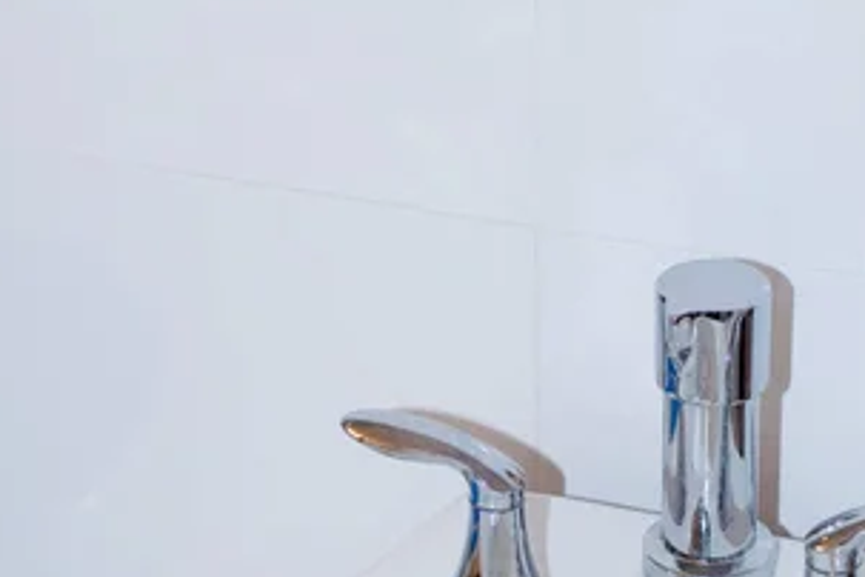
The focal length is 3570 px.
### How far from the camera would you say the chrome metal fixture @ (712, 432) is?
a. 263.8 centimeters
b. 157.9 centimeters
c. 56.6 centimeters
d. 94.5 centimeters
b.

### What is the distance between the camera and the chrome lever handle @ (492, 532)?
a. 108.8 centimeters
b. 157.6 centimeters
b.

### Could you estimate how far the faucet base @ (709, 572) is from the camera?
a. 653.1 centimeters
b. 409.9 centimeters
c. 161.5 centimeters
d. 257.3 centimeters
c.

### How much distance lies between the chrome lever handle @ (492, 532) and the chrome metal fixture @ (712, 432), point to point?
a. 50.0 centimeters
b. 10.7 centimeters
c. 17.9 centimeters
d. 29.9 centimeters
b.

